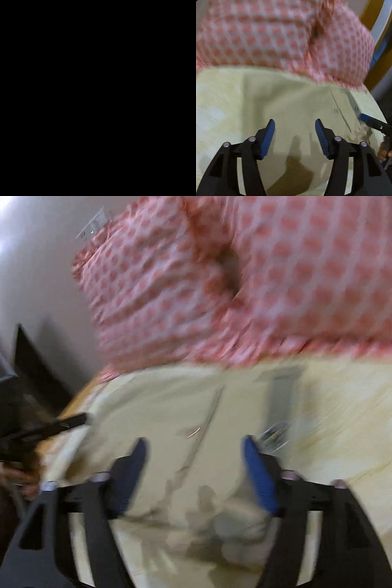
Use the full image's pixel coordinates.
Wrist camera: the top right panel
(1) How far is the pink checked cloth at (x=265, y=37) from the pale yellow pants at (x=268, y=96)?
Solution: 16.9 centimetres
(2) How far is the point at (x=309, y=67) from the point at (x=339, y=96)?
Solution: 15.5 centimetres
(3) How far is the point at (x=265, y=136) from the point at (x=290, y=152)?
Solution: 8.1 centimetres
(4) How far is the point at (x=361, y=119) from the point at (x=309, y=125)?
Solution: 18.9 centimetres
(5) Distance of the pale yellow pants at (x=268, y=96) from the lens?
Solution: 20.3 centimetres
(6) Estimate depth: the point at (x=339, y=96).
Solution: 29.5 centimetres
